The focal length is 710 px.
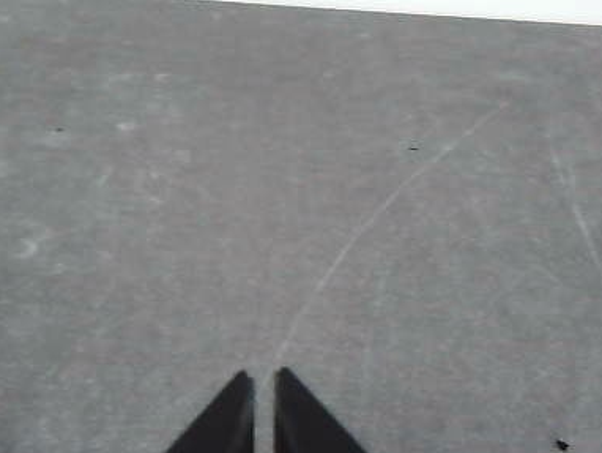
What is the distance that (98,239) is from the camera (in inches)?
13.63

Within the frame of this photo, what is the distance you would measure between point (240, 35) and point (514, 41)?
0.260 metres

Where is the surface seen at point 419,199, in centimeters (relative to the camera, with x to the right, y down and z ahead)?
(6.8, -1.6, 41.5)

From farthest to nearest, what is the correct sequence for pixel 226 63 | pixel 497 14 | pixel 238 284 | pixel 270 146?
pixel 497 14 > pixel 226 63 > pixel 270 146 > pixel 238 284

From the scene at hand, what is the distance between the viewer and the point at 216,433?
97 mm

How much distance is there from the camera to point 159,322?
30.2cm

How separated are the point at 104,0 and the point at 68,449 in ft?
1.659

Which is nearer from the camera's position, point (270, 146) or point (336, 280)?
point (336, 280)

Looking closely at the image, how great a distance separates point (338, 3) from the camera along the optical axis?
0.706 meters

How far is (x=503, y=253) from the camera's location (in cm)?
37.9

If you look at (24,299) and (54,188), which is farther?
(54,188)

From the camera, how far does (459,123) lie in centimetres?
51.1

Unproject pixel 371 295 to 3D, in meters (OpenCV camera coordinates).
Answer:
(0.033, 0.033, 0.336)

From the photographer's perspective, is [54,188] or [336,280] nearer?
[336,280]

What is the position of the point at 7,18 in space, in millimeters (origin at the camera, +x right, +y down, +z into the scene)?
(-246, -175, 585)

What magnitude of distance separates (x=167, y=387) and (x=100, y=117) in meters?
0.238

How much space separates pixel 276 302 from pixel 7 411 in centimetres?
12.3

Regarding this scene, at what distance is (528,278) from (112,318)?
0.671 ft

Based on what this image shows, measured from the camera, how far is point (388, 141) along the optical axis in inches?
18.64

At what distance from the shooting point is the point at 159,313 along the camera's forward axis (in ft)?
1.010

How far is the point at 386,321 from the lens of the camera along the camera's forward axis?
0.322 metres

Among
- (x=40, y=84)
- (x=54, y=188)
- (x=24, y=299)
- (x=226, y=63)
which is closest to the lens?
(x=24, y=299)

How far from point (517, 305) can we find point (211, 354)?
14.9 centimetres
